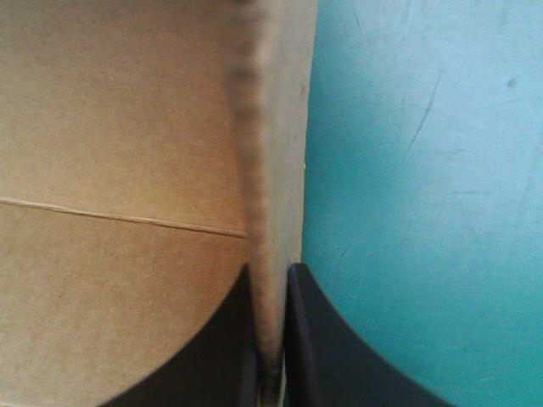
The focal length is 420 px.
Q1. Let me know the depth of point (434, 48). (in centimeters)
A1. Maybe 19.8 cm.

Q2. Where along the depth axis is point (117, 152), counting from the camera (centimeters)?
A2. 19.1 cm, roughly.

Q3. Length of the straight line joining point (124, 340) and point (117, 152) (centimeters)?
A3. Straight line: 8.4 cm.

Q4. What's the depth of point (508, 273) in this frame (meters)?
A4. I'd say 0.214 m.

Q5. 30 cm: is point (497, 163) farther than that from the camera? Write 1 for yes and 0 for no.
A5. 0

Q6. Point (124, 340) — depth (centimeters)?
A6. Approximately 18.6 cm.

